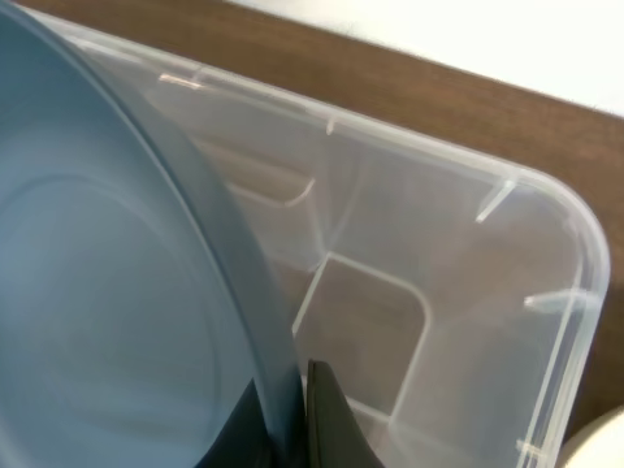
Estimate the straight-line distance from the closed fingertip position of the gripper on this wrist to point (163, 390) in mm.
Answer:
49

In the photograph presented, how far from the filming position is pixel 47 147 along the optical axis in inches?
4.70

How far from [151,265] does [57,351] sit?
54 millimetres

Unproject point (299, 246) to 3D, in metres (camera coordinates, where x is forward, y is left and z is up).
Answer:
(0.265, 0.008, -0.008)

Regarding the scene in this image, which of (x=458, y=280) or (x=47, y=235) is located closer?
(x=47, y=235)

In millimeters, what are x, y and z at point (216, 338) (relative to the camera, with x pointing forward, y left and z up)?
(114, 26, -29)

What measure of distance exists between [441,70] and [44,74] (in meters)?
0.26

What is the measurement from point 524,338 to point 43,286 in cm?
24.3

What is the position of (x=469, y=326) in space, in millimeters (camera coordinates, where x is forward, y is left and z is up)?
(251, -91, -54)

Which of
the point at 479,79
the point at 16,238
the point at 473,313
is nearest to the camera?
the point at 16,238

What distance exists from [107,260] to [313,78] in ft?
0.74

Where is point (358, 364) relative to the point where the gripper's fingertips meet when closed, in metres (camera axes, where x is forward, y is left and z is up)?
(0.152, -0.034, -0.041)

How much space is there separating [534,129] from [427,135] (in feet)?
0.23

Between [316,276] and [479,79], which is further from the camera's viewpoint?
[479,79]

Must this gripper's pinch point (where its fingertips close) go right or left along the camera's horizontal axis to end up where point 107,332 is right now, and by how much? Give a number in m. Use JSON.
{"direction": "left", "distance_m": 0.057}

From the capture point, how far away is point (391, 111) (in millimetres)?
294

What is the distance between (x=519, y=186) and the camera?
0.13 meters

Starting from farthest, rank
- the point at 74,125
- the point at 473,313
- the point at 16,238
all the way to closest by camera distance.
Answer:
1. the point at 473,313
2. the point at 16,238
3. the point at 74,125

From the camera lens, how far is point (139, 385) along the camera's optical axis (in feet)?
0.41

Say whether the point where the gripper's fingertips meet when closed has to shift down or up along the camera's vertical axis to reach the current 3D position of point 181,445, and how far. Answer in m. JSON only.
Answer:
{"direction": "down", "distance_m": 0.029}

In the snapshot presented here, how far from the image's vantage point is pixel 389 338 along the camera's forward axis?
0.25m

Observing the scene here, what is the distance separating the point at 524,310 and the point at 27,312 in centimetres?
24.9

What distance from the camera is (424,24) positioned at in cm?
27.6

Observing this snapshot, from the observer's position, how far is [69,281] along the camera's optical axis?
0.426ft

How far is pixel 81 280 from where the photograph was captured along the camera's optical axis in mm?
128

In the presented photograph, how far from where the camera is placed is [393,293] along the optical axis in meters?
0.26

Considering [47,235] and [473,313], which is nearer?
[47,235]
